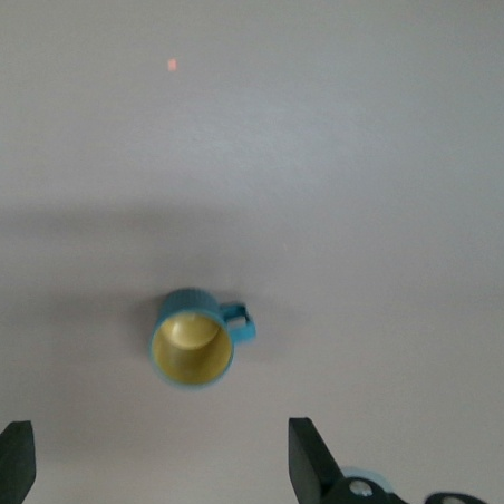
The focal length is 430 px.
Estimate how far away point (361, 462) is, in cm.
54.3
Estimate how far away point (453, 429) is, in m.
0.532
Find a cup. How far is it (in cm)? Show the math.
Pixel: (199, 331)
Endpoints: (186, 385), (215, 299)
Size in the image = √((215 − 186)² + (385 − 299)²) = 91 px
True size ≈ 9.7 cm
Depth = focal length × true size ÷ size in the image = 430 × 9.7 ÷ 91 = 45.8 cm
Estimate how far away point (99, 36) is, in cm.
44.6
